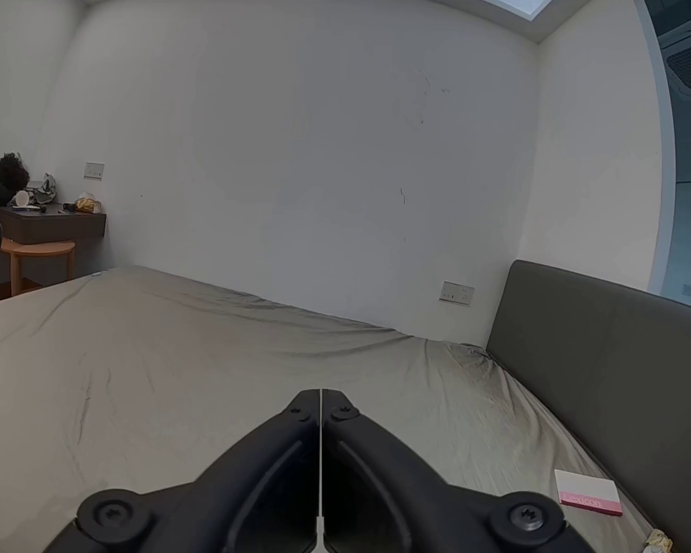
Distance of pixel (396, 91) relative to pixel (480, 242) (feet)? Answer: 2.8
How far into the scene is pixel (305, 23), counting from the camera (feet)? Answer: 4.0
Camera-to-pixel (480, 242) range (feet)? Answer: 4.7
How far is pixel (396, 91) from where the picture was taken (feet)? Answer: 4.3
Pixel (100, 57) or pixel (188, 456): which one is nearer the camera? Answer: pixel (188, 456)
